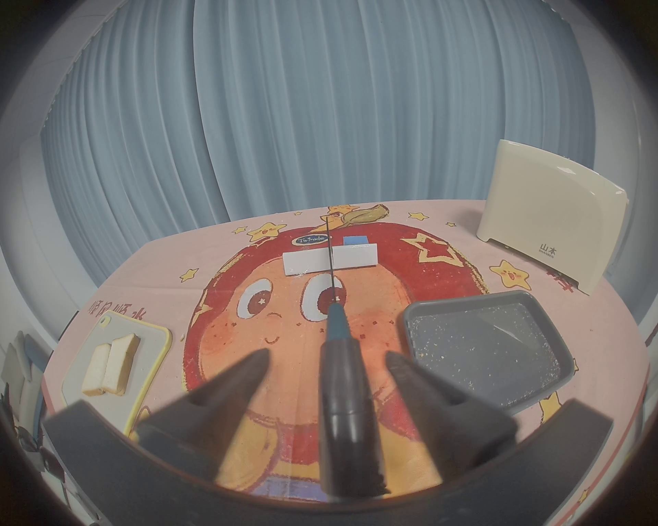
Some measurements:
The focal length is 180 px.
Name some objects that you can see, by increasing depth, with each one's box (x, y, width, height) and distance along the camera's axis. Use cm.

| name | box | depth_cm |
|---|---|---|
| white rectangular block | [283, 243, 95, 33] | 21.4 |
| blue block | [343, 236, 26, 9] | 27.4 |

